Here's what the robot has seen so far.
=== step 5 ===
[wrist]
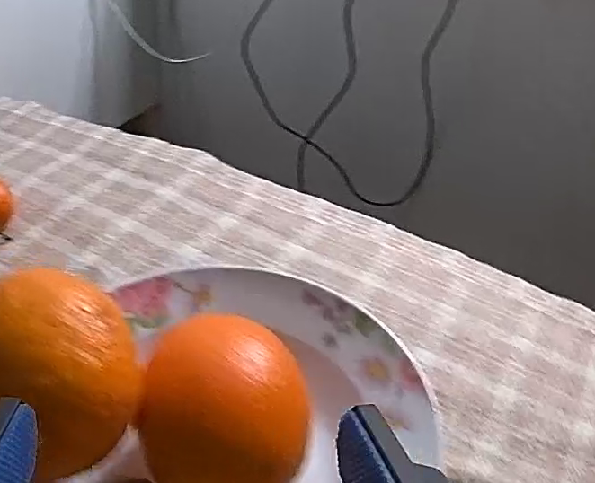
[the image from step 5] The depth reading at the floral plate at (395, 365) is twenty-three centimetres.
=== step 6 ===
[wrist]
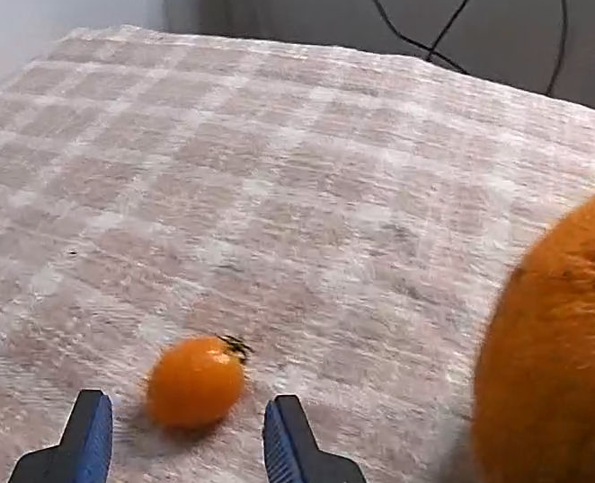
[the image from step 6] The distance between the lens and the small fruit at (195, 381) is fourteen centimetres.
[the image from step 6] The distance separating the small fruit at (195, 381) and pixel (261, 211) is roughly nine centimetres.
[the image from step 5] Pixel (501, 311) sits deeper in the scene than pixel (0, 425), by twenty-two centimetres.
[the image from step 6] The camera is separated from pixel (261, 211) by twenty-one centimetres.
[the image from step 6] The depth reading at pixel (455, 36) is fifty-two centimetres.
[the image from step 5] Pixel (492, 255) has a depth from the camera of sixty-four centimetres.
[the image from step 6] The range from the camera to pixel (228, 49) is thirty-one centimetres.
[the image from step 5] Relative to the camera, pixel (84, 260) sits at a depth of thirty-one centimetres.
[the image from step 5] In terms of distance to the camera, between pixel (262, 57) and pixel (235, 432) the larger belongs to pixel (262, 57).
